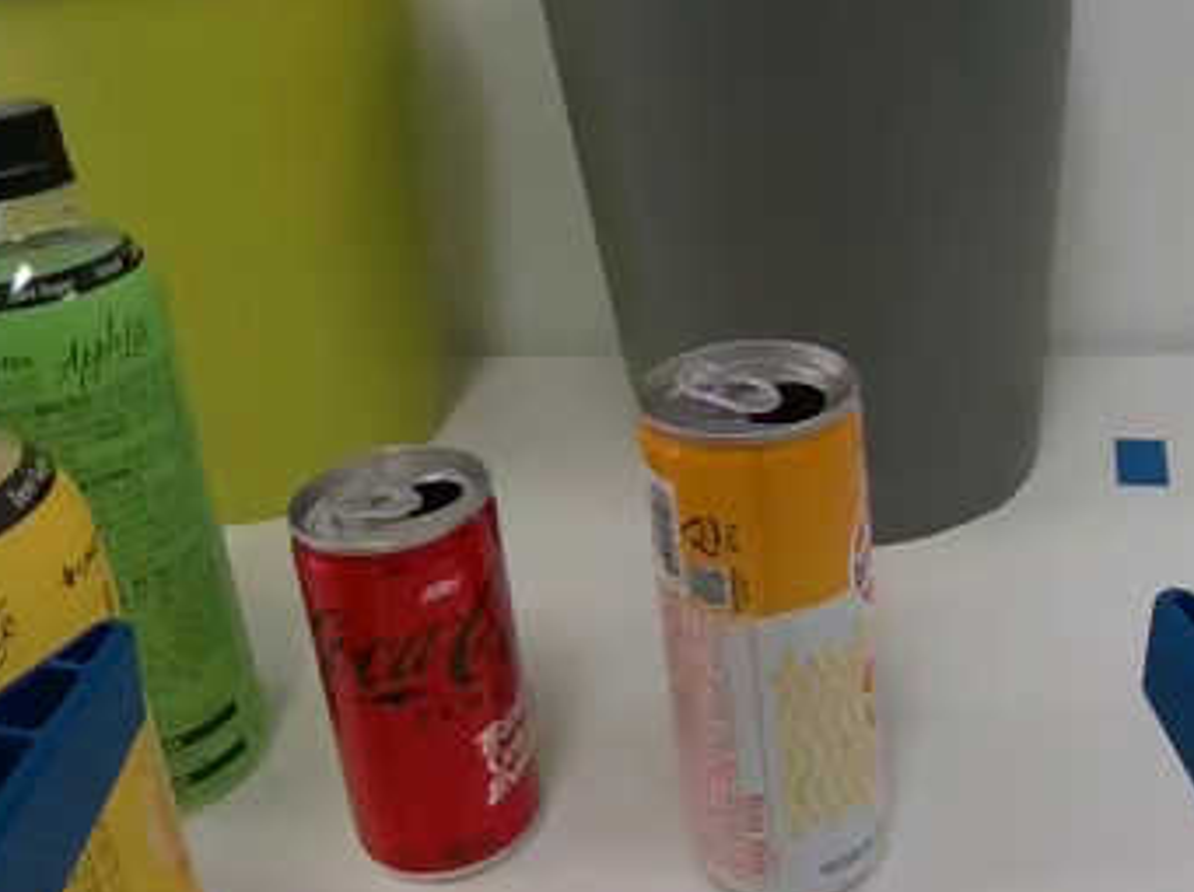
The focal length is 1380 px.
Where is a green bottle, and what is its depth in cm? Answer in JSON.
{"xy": [99, 452], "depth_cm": 36.1}
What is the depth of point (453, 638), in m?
0.335
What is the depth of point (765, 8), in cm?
41.7
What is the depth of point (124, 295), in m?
0.363
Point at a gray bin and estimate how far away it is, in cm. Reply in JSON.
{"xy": [828, 169], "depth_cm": 44.1}
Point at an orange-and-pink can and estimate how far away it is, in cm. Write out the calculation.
Location: (768, 620)
Opposite edges: (662, 632), (872, 617)
Size in pixels = sqrt((872 - 662)^2 + (632 - 617)^2) = 211 px
True size ≈ 5.0 cm
Distance = focal length * true size / size in pixels = 1380 * 5.0 / 211 = 32.7 cm
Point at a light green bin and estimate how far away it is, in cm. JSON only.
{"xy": [204, 159], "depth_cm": 50.3}
